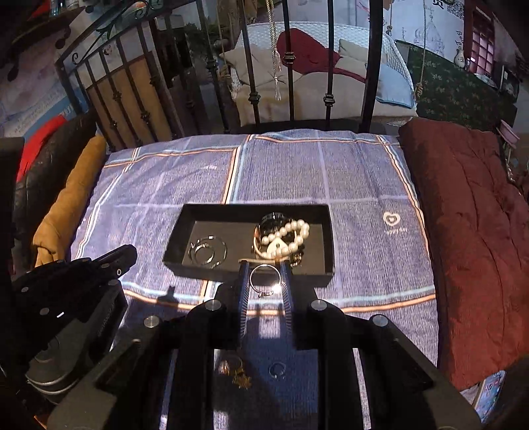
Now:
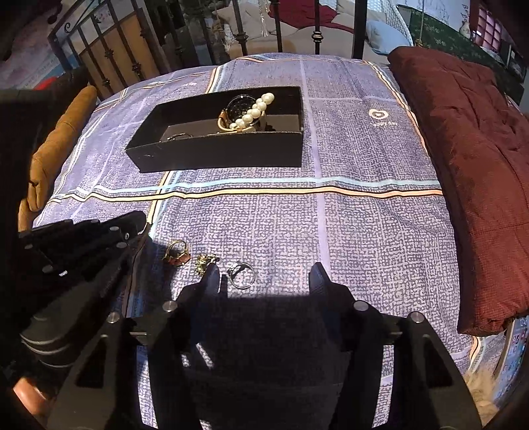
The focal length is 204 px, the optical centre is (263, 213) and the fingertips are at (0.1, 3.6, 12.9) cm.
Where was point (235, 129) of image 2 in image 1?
[272, 257]
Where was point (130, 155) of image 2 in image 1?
[167, 266]
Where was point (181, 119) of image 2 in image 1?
[209, 218]
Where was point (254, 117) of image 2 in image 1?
[291, 252]
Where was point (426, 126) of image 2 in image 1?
[432, 231]
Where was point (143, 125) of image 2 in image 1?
[175, 230]
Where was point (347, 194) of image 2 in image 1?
[362, 311]
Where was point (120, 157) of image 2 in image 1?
[148, 250]
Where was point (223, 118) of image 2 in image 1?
[257, 237]
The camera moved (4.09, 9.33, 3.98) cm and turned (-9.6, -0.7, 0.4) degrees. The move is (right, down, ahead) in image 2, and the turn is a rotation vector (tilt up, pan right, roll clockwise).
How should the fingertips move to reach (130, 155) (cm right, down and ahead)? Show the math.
Same point in image 1: (167, 266)
Lens distortion: too large to triangulate
Depth ≈ 19.1 cm
Right of the camera ≈ -15.4 cm
Down from the camera ≈ -6.7 cm
From the fingertips = (right, down, depth) - fingertips = (-15.4, -6.7, 19.1) - (0.1, 3.6, 12.9) = (-15.5, -10.3, 6.2) cm
Would the fingertips close on that exact spot? no
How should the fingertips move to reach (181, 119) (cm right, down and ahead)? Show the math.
Same point in image 1: (209, 218)
Lens distortion: too large to triangulate
Depth ≈ 25.2 cm
Right of the camera ≈ -11.8 cm
Down from the camera ≈ -13.5 cm
From the fingertips = (right, down, depth) - fingertips = (-11.8, -13.5, 25.2) - (0.1, 3.6, 12.9) = (-11.9, -17.1, 12.3) cm
Would the fingertips close on that exact spot? no
